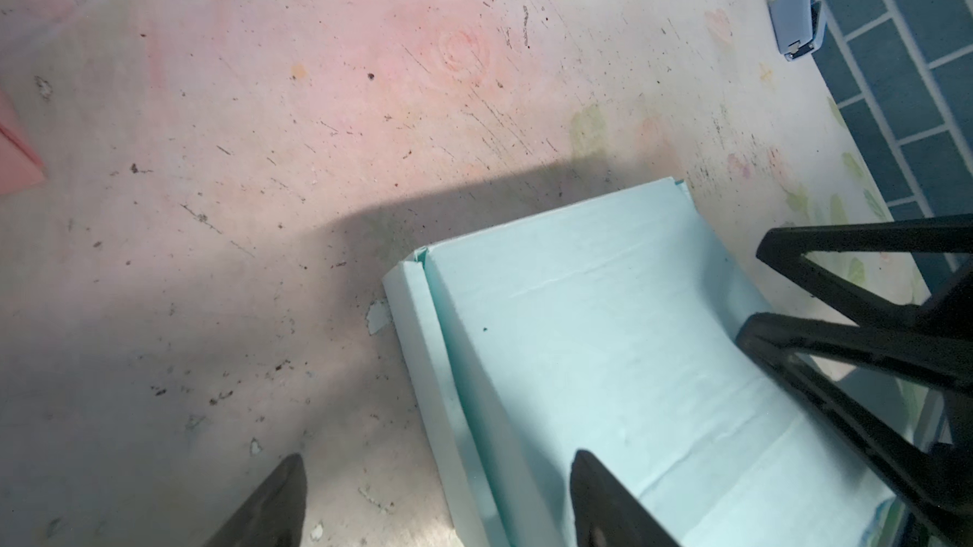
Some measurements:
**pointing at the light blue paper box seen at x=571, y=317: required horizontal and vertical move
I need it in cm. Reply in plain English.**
Adjust 4.9 cm to the right and 1.3 cm up.

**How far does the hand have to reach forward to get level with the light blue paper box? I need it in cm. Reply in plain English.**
Something like 4.3 cm.

